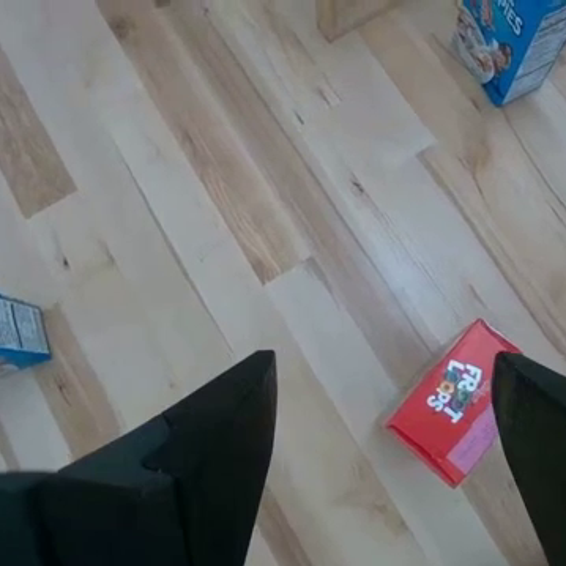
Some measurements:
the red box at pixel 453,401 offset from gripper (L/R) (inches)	right 1.7
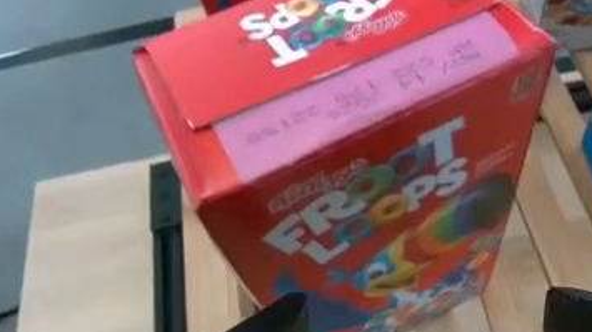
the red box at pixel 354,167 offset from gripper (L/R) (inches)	left 0.6
